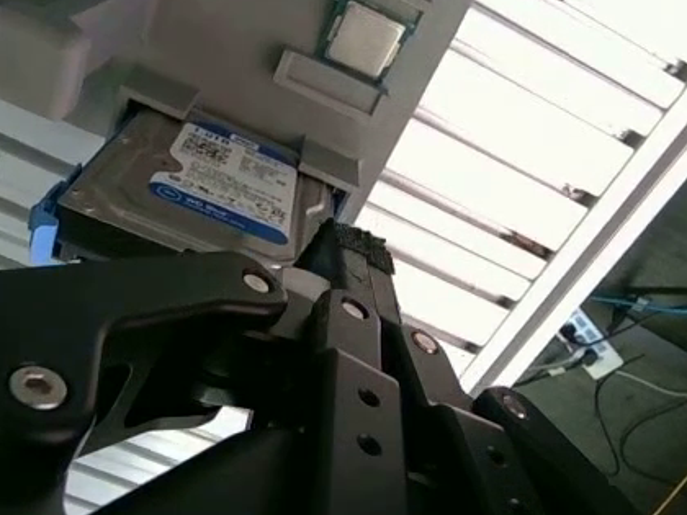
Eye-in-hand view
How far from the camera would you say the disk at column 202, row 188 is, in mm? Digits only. 269
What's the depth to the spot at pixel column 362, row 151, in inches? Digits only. 14
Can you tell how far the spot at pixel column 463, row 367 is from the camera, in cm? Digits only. 44
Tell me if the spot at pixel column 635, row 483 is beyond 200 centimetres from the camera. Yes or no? no
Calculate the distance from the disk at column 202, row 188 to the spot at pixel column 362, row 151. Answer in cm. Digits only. 12
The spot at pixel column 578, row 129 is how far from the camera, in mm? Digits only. 367
